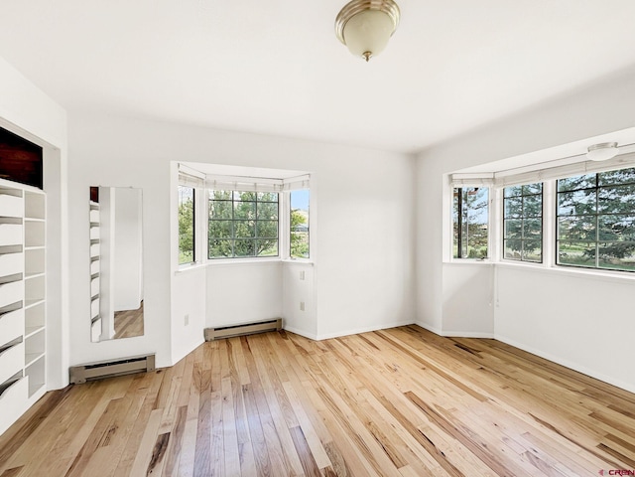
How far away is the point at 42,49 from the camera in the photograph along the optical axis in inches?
64.4

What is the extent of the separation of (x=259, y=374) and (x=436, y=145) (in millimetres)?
3380

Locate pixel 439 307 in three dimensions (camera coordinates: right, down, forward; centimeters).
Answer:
(159, 90, 361)

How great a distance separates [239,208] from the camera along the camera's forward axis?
12.1ft

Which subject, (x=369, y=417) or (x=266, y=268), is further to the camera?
(x=266, y=268)

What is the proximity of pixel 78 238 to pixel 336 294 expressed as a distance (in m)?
2.72

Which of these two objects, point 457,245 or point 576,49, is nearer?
point 576,49

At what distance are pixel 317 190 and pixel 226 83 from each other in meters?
1.62

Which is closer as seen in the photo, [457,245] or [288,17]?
[288,17]

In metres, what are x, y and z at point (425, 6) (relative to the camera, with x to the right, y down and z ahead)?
(0.51, -1.11, 1.32)

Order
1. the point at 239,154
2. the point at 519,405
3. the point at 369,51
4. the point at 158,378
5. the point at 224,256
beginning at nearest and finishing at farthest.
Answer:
the point at 369,51 → the point at 519,405 → the point at 158,378 → the point at 239,154 → the point at 224,256

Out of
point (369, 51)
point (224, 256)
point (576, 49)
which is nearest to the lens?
point (369, 51)

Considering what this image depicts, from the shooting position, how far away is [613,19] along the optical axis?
141cm

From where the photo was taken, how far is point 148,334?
2717 millimetres

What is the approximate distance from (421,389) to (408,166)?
2814 millimetres

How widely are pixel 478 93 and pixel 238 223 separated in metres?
2.94

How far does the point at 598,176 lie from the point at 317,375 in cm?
330

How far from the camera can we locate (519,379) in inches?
99.7

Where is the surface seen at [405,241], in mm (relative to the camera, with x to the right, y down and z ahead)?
(1251, 49, 3924)

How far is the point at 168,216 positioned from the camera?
2.75 meters

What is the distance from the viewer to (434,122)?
2.79 metres

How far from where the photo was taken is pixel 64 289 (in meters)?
2.42

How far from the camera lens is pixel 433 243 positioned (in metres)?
3.69
